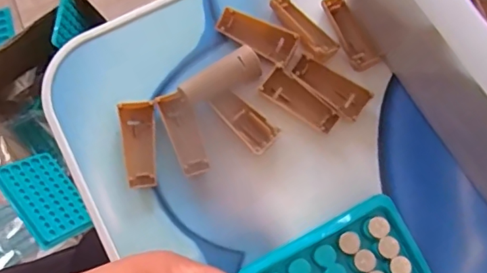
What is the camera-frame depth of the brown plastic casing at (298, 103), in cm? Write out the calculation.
Edges: (266, 77), (331, 129)
Actual size across the view ~ 5.0 cm
Size in pixels = sqrt((331 - 266)**2 + (129 - 77)**2) = 83 px
Focal length ~ 500 px
Distance = focal length * actual size / size in pixels = 500 * 5.0 / 83 = 30.1 cm
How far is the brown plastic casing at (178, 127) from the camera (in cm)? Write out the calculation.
Edges: (169, 93), (202, 173)
Actual size across the view ~ 5.0 cm
Size in pixels = sqrt((202 - 169)**2 + (173 - 93)**2) = 87 px
Distance = focal length * actual size / size in pixels = 500 * 5.0 / 87 = 28.7 cm
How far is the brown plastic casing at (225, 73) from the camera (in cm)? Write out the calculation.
Edges: (188, 99), (258, 56)
Actual size across the view ~ 4.9 cm
Size in pixels = sqrt((258 - 188)**2 + (99 - 56)**2) = 82 px
Distance = focal length * actual size / size in pixels = 500 * 4.9 / 82 = 29.9 cm
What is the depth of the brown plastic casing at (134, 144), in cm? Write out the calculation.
Edges: (135, 101), (139, 188)
Actual size across the view ~ 5.1 cm
Size in pixels = sqrt((139 - 135)**2 + (188 - 101)**2) = 87 px
Distance = focal length * actual size / size in pixels = 500 * 5.1 / 87 = 29.3 cm
